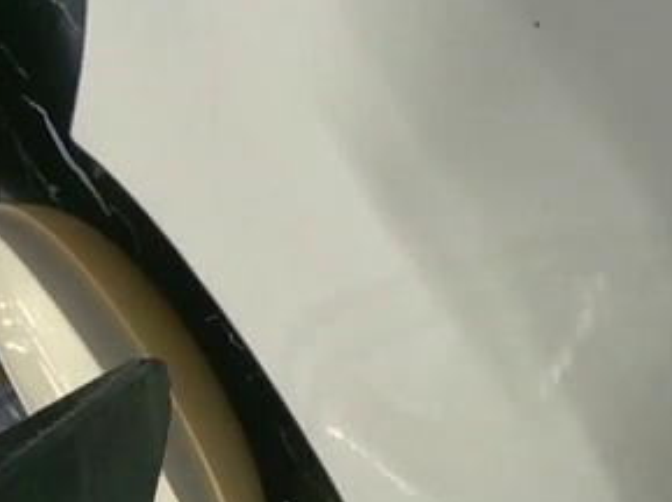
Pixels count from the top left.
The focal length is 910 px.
- How far does point 1,284 lie from the point of view of this shot?
1) 422 mm 2) 226 mm 3) 121 mm
- 1
- Answer this for the image: point 119,17 closer to the camera than point 3,277?
1) Yes 2) No
- 1
- Depth to point 559,1, please.
1) 316 mm 2) 150 mm
- 2
